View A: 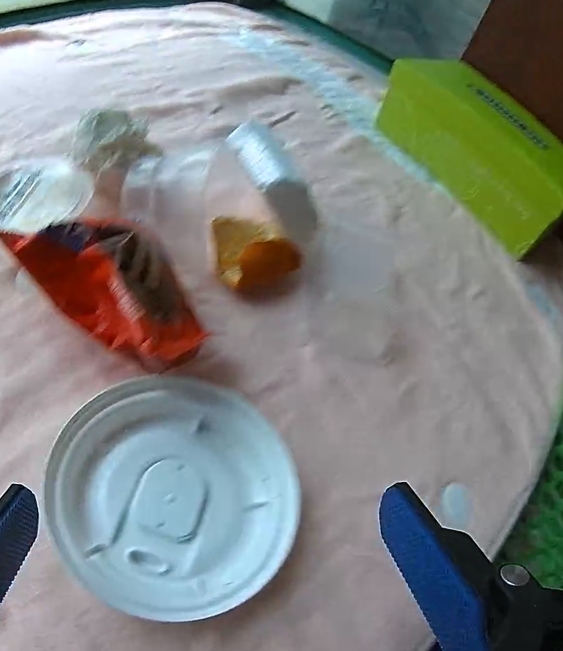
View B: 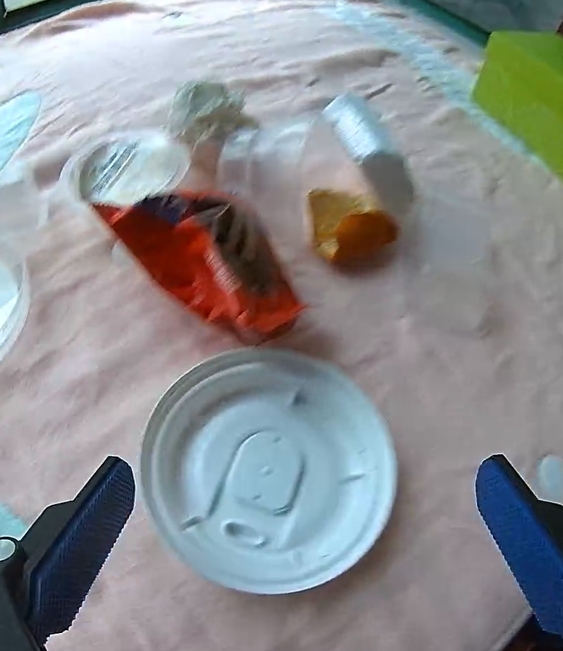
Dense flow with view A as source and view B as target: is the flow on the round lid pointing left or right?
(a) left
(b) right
b
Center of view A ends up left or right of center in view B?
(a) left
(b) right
b
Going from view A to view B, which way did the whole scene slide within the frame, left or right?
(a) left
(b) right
b
